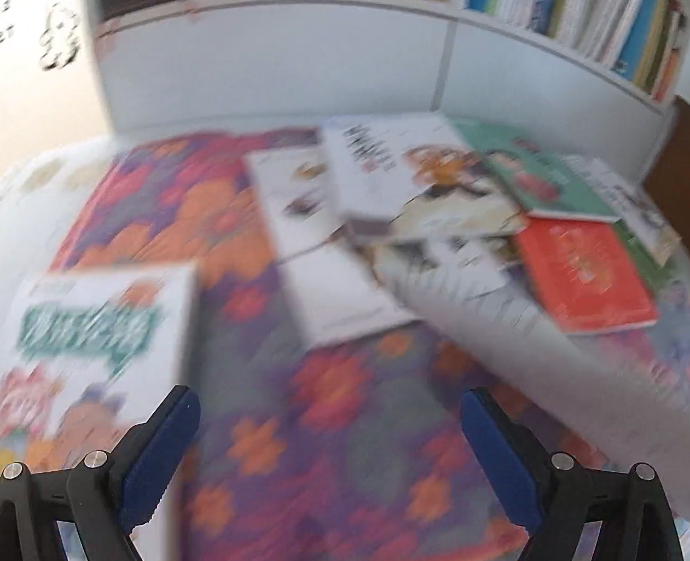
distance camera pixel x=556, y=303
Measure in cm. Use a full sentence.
Measured from the camera, pixel x=556, y=303 is 22.9 cm away.
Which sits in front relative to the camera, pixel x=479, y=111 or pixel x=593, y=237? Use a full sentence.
Between pixel x=479, y=111 and pixel x=593, y=237, the one closer to the camera is pixel x=593, y=237.
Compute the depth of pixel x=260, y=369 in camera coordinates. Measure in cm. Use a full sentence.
Pixel x=260, y=369 is at a depth of 18.8 cm.
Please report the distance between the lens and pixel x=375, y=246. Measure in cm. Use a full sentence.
In this image, the depth of pixel x=375, y=246 is roughly 25.8 cm.
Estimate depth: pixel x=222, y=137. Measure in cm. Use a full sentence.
The camera depth at pixel x=222, y=137 is 36.1 cm.
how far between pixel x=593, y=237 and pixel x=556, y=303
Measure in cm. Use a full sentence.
The vector from pixel x=593, y=237 to pixel x=556, y=303 has a length of 12.9 cm.
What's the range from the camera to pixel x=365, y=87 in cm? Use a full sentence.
Measured from the camera, pixel x=365, y=87 is 40.9 cm away.
